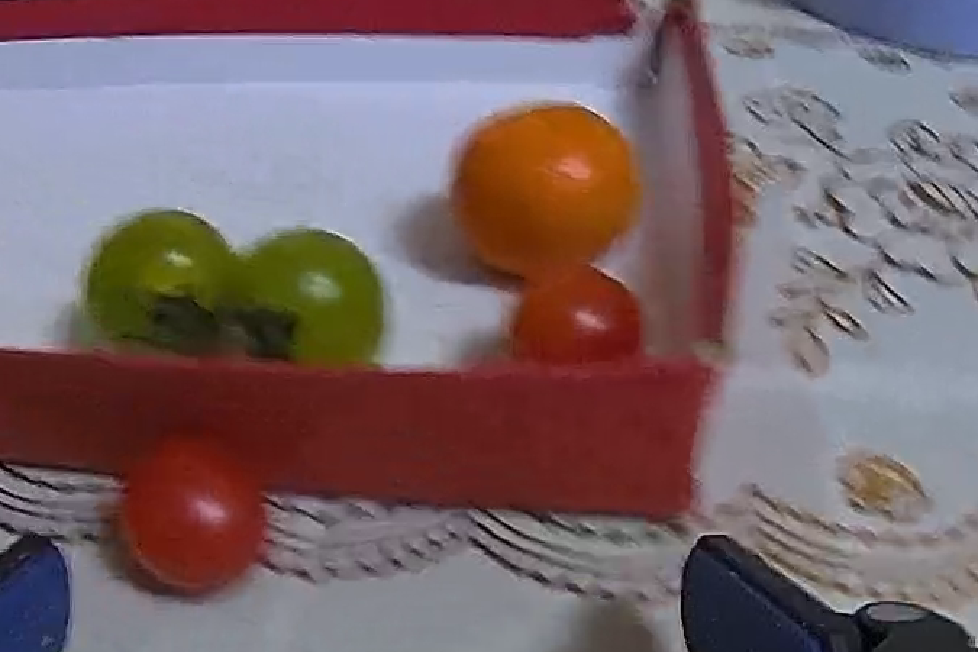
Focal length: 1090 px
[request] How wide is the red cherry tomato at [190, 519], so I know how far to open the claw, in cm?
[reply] ~2.4 cm
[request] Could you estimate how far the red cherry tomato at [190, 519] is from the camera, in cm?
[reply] ~16.7 cm
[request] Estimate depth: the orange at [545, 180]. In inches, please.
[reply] ~9.0 in
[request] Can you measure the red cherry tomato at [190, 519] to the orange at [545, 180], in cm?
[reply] ~10.7 cm
